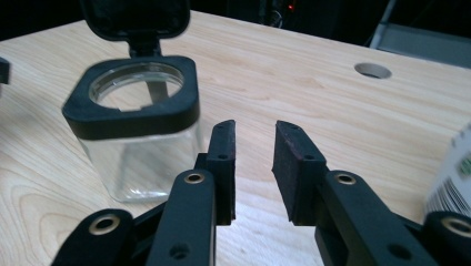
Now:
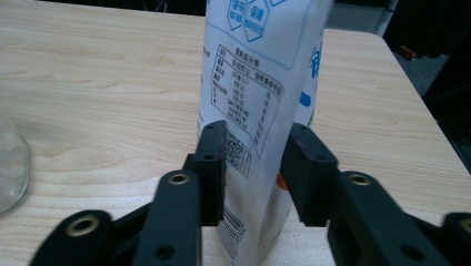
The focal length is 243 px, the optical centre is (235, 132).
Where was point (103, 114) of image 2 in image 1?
[260, 126]
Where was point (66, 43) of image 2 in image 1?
[222, 51]
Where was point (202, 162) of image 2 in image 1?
on the gripper
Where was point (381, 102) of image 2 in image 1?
out of view
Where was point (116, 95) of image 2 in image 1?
[269, 110]
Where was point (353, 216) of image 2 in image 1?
on the gripper
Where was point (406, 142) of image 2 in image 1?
out of view
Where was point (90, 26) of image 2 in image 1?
[241, 38]
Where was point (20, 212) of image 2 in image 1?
hidden
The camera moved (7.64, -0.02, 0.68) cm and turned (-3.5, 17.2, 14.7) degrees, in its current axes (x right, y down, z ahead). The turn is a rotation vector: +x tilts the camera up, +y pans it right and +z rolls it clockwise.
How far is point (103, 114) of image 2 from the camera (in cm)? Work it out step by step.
Same point in image 1: (260, 126)
Lens distortion: small
Without the rotation = (260, 126) rotated by (3.5, -17.2, -14.7) degrees = (183, 114)
Disparity in x = 183 − 103 = 80 px
Pixels from centre = 183 − 235 = -52 px
Depth = (focal length × move right − pixels from centre × move ahead) ÷ disparity = (243 × 7.64 − (-52) × 0.68) ÷ 80 = (1856.52 − (-35.36)) ÷ 80 = 1891.88 ÷ 80 = 23.6 cm
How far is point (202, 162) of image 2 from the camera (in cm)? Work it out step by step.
Same point in image 1: it moves with the camera, so can't triangulate
Depth ≈ 7.3 cm
